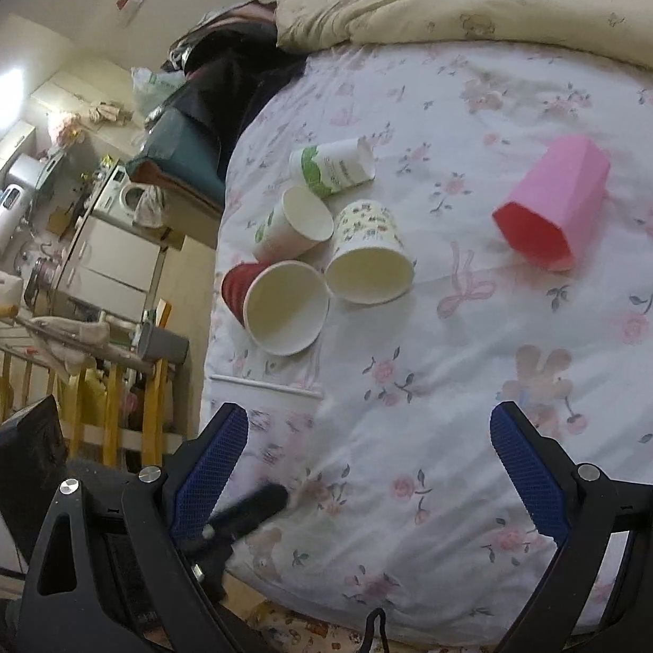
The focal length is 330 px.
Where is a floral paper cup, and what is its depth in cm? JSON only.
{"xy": [371, 268], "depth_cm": 25.4}
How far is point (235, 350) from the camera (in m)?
0.376
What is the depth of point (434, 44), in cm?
38.2
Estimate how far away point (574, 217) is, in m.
0.165
